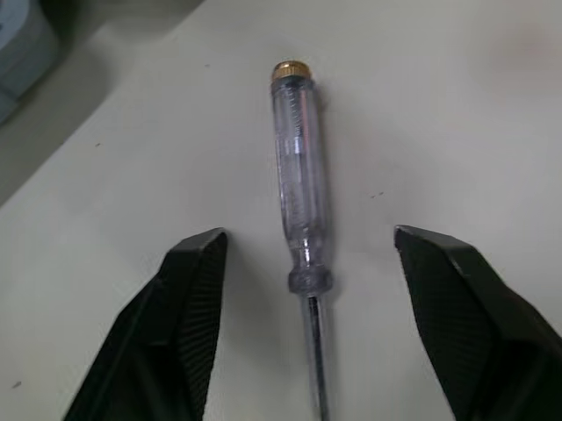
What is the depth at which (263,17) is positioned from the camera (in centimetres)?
11.6

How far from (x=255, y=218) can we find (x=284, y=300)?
1.00 inches

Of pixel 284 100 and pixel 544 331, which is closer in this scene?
pixel 544 331

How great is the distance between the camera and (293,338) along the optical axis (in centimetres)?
9.7

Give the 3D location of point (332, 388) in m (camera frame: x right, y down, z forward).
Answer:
(0.014, 0.049, 0.095)

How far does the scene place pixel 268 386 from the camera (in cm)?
9.4

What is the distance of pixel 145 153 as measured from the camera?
0.108 metres

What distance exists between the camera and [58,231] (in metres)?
0.103

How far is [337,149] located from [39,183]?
93 mm

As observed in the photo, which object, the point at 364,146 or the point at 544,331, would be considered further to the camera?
the point at 364,146

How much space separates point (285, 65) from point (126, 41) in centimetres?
5.5

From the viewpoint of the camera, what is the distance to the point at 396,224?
10.4 cm

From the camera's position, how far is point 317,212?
0.324 ft

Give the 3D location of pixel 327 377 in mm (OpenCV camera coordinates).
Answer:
(12, 47, 95)

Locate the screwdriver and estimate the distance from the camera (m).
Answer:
[300,201], 0.098 m

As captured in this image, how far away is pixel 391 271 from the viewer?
0.334 ft
